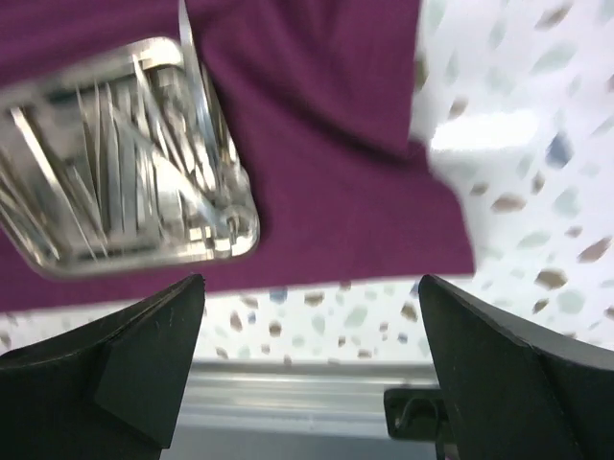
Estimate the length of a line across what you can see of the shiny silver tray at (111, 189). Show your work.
Actual span ≈ 17.4 cm
Opposite edges: (83, 61), (144, 267)
Span in the image = √((144 − 83)² + (267 − 61)²) = 215 px
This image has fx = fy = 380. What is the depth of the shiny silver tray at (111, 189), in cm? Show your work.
Depth = focal length × actual span ÷ span in the image = 380 × 17.4 ÷ 215 = 30.8 cm
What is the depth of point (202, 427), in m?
0.466
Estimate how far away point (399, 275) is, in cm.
30.2
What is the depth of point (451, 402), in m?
0.114
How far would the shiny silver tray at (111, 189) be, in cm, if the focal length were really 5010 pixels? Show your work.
Depth = focal length × actual span ÷ span in the image = 5010 × 17.4 ÷ 215 = 405.5 cm
